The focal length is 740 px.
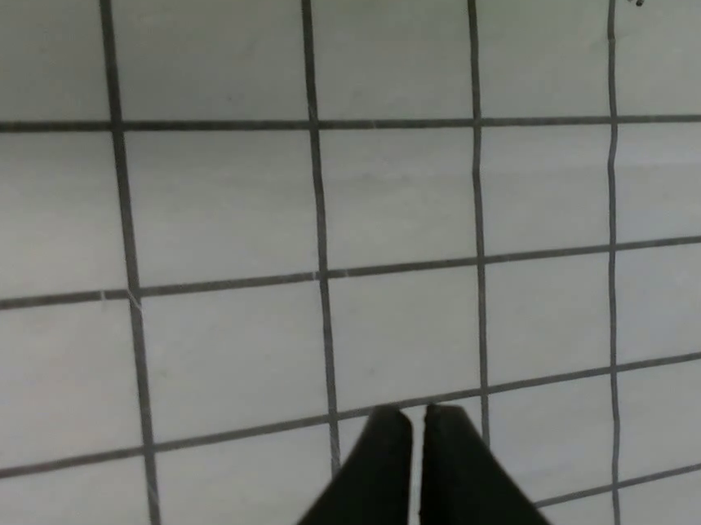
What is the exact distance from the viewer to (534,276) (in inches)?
8.86

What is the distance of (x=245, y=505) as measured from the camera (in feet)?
0.67

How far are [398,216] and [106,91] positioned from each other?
0.264 ft

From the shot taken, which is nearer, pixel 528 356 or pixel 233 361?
pixel 233 361

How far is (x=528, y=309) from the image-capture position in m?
0.23

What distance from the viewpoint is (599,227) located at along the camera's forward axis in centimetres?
23.0

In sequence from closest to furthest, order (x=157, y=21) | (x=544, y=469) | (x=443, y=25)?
1. (x=157, y=21)
2. (x=443, y=25)
3. (x=544, y=469)

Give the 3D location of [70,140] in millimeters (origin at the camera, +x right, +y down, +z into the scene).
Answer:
(-65, -29, 180)

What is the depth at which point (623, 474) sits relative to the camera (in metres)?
0.24

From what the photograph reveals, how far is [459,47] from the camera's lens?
0.21 m

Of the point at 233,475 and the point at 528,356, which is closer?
the point at 233,475

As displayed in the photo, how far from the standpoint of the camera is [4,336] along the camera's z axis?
0.18 meters

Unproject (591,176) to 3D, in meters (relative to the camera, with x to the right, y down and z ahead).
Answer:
(0.075, -0.027, 0.227)

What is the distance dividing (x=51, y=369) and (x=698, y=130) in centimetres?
20.8

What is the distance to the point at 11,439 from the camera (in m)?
0.18

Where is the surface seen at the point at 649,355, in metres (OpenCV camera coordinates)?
(0.101, 0.032, 0.243)

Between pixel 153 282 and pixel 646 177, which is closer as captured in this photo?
pixel 153 282

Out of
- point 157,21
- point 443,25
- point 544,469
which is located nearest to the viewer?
point 157,21

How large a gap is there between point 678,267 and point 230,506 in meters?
0.16

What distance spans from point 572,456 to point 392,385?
0.232 ft

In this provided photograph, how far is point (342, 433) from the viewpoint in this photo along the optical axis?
21.0 cm

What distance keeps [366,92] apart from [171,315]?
0.08 m

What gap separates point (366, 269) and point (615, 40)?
4.22 inches
